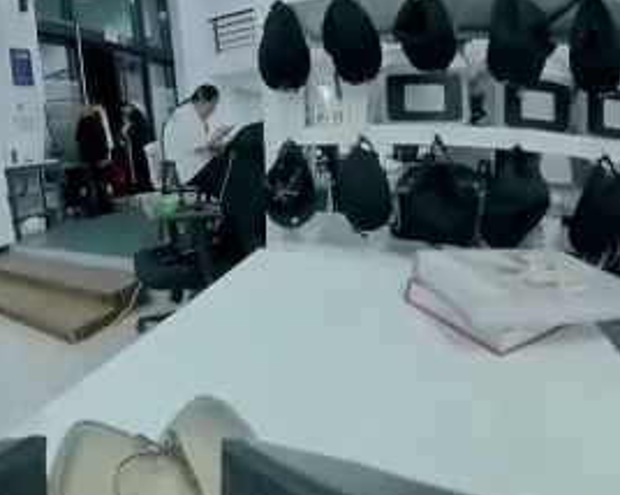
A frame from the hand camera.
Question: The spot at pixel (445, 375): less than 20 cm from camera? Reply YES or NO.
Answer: NO.

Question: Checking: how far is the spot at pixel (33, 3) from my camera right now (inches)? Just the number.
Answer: 99.2

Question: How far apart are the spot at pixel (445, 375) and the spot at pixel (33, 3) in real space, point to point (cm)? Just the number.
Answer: 457.3

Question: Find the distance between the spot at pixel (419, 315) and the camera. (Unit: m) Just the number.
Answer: 0.509

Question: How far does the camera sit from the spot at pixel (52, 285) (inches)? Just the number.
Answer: 68.8

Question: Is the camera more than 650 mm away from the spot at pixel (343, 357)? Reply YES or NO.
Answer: NO.

